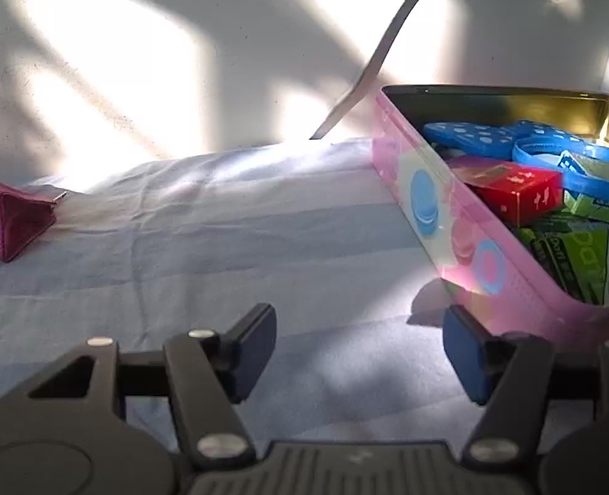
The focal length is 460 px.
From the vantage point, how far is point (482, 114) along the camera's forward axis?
0.43 meters

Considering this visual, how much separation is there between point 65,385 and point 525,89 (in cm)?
47.7

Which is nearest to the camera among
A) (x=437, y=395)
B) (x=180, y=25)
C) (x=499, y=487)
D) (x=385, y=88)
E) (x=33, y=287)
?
(x=499, y=487)

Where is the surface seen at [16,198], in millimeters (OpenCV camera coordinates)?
(-213, -30, 290)

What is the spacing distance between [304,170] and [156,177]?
133 millimetres

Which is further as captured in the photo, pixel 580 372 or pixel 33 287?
pixel 33 287

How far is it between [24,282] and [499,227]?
301 millimetres

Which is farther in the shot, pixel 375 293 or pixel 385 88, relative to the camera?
pixel 385 88

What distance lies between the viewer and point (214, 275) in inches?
11.37

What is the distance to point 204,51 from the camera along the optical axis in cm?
37.9

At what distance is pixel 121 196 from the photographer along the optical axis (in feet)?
1.20

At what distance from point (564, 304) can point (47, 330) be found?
10.85 inches

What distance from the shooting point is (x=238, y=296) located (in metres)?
0.27

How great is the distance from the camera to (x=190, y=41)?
0.37 meters

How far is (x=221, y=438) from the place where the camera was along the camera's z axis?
0.07 m

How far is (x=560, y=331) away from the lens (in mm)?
175

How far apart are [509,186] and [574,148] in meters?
0.15

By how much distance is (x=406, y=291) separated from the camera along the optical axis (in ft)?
0.91

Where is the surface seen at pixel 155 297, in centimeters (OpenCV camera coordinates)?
(-9.1, 3.1, 27.1)

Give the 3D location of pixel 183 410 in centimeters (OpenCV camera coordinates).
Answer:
(-2.1, 2.8, 7.4)

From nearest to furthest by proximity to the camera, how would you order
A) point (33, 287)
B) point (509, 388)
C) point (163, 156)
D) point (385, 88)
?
point (509, 388), point (33, 287), point (385, 88), point (163, 156)

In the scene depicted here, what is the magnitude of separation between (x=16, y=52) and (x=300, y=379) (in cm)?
36.3

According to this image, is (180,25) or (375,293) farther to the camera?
(180,25)
